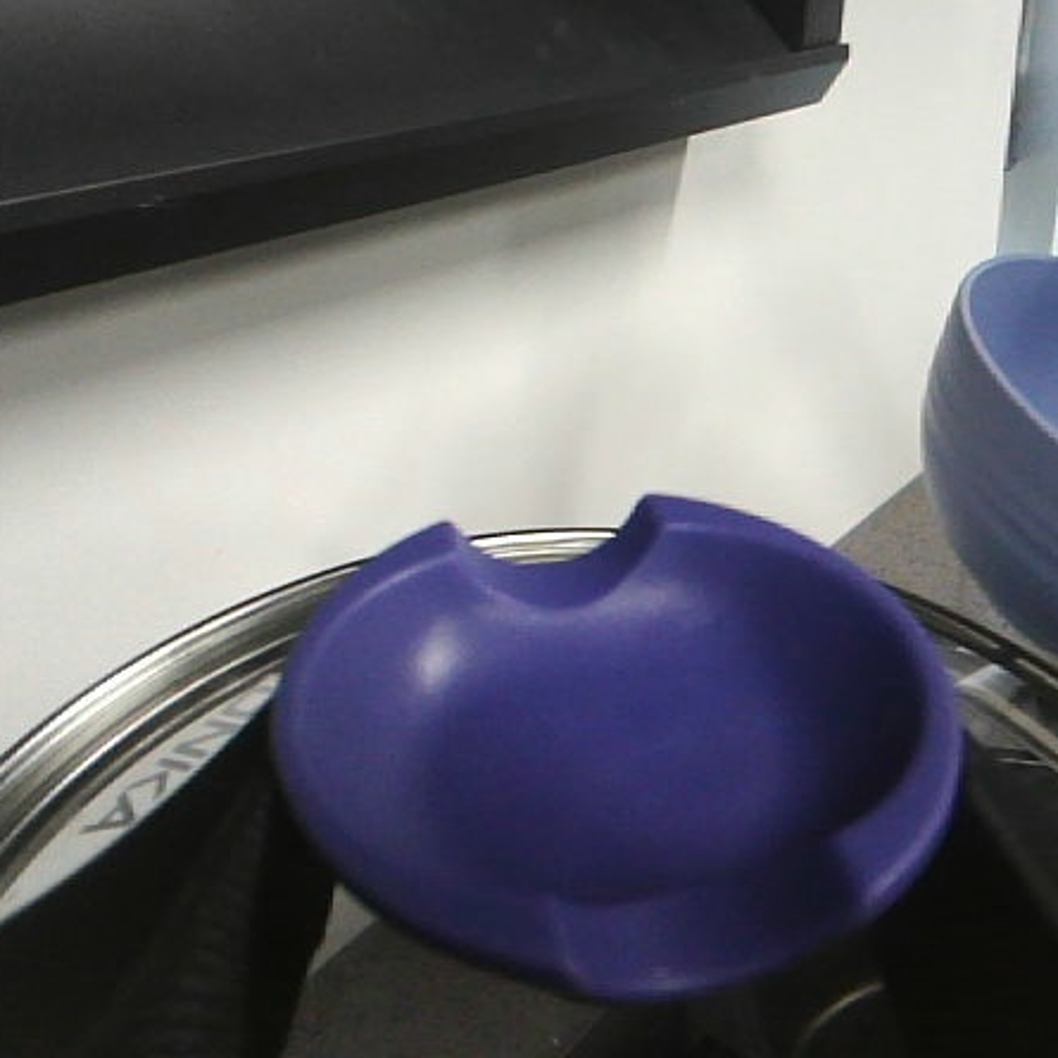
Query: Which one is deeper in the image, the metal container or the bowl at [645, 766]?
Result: The metal container is the farther one.
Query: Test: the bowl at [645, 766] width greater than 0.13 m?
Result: no
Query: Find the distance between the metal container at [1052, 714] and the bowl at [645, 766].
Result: About 0.095 m.
